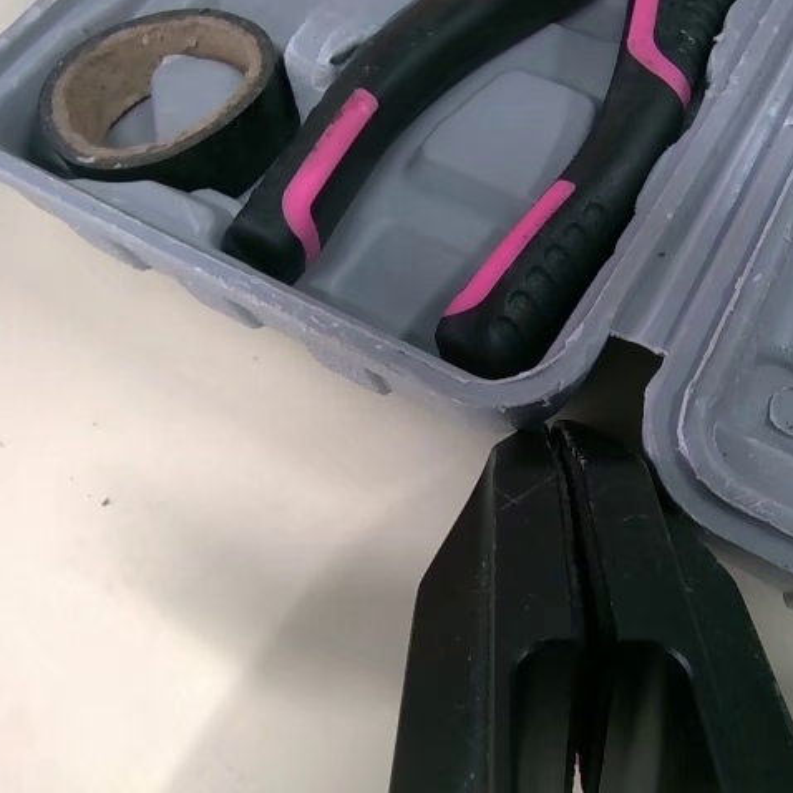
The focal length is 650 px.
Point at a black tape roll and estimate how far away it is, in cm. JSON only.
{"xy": [102, 80], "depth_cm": 11.6}
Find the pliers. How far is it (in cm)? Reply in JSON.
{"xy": [503, 321], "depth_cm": 8.7}
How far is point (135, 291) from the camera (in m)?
0.11
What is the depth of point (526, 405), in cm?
8.1
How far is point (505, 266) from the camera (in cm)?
9.0
